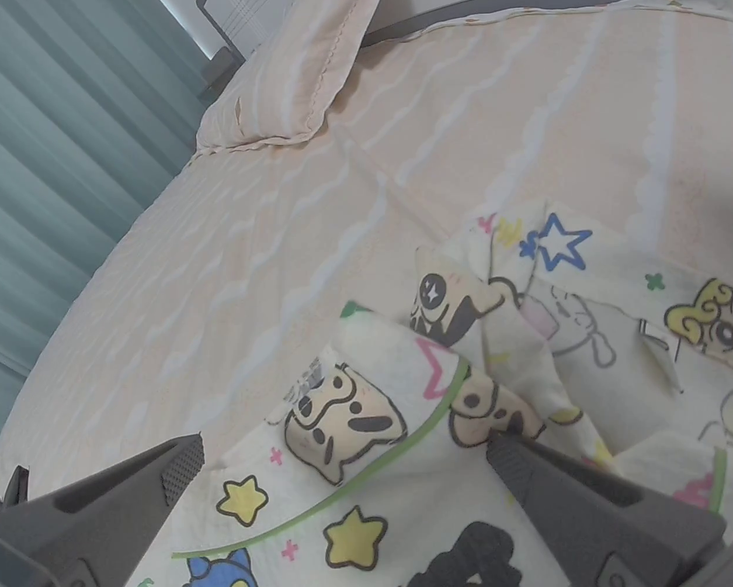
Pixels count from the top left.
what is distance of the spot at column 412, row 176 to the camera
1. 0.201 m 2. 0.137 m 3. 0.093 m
1. 0.201 m
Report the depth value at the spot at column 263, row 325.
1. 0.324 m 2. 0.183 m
2. 0.183 m
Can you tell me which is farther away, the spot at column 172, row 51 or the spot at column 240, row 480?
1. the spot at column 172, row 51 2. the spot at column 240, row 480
1. the spot at column 172, row 51
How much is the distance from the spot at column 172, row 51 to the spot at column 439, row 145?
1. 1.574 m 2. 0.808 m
1. 1.574 m
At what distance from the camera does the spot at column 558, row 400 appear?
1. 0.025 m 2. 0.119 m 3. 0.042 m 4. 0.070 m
4. 0.070 m
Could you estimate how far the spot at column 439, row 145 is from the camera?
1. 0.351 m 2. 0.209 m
2. 0.209 m
